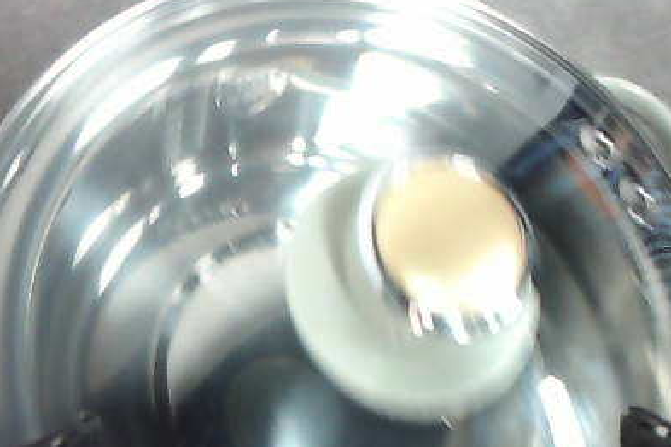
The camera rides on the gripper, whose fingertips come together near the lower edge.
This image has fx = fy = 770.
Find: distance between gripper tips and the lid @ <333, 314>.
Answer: approx 6.1 centimeters
